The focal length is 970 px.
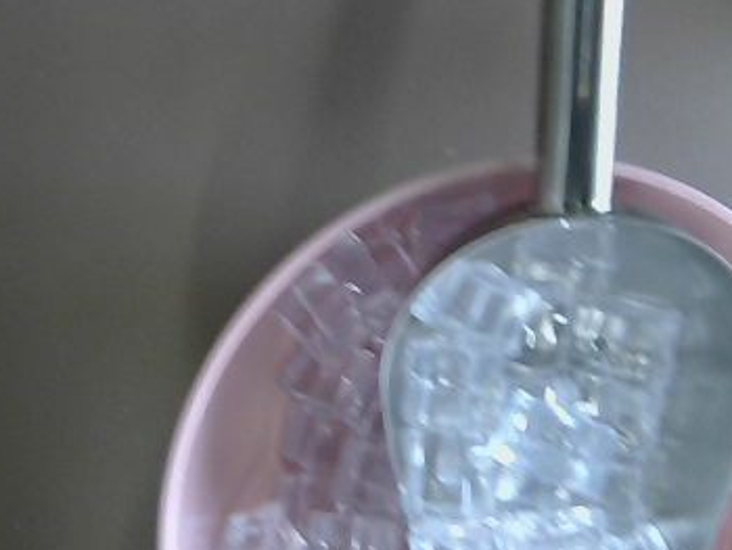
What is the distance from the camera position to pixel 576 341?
271mm

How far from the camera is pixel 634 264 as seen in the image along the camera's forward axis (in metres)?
0.266

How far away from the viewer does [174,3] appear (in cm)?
32.4

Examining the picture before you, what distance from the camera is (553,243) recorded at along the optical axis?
0.859 ft

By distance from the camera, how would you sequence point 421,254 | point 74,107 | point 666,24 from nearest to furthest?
point 421,254 < point 74,107 < point 666,24

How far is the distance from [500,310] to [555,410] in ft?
0.105

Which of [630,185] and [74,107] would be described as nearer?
[630,185]

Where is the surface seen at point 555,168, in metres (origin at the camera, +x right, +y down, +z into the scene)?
(0.045, -0.026, 0.236)

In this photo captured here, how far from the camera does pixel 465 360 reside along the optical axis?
26.3 centimetres

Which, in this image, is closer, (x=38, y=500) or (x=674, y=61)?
(x=38, y=500)

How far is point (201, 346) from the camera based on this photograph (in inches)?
13.18

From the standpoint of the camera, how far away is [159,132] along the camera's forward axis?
32.7cm

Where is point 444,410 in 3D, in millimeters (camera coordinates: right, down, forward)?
(21, 37, 263)

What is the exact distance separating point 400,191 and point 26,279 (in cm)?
14.7

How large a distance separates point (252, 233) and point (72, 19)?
3.69 inches

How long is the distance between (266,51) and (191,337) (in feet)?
0.337

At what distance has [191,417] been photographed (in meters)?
0.238

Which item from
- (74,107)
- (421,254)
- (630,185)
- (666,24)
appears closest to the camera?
(630,185)

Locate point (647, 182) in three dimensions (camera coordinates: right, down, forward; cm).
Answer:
(7.3, -2.4, 25.5)

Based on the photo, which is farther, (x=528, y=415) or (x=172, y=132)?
(x=172, y=132)

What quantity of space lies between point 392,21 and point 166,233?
109 mm

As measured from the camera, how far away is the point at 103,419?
330 mm

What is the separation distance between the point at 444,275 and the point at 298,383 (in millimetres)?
85
